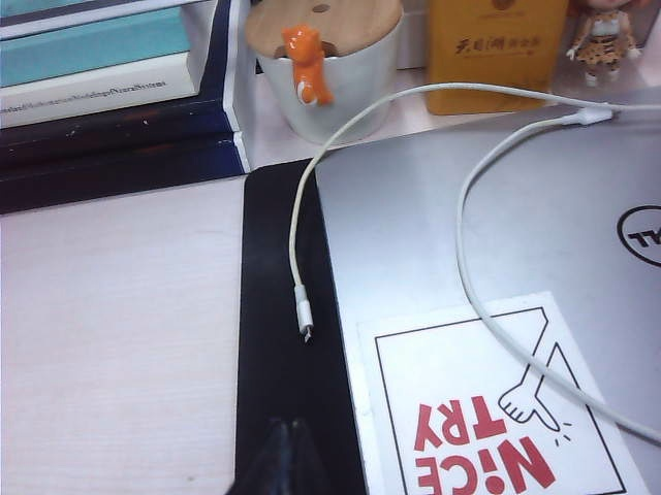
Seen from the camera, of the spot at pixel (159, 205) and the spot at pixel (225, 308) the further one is the spot at pixel (159, 205).
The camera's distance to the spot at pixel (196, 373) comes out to 10 inches.
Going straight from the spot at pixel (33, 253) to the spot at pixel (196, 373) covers 6 inches.
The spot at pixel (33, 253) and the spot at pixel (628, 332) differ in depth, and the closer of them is the spot at pixel (628, 332).
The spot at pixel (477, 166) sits 11 inches from the camera.
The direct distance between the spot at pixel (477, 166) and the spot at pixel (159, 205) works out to 8 inches.
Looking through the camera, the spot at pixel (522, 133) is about 11 inches away.
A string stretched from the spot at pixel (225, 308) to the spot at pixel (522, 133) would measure 8 inches.
